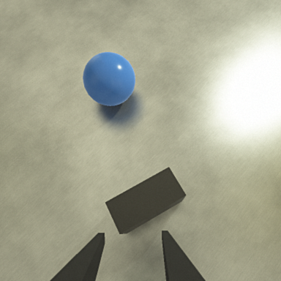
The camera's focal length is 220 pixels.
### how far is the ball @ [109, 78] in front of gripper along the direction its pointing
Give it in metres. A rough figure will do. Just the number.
0.13

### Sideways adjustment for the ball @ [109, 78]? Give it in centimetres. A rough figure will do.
3 to the left

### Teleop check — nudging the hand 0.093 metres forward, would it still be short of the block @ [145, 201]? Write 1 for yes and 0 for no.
0

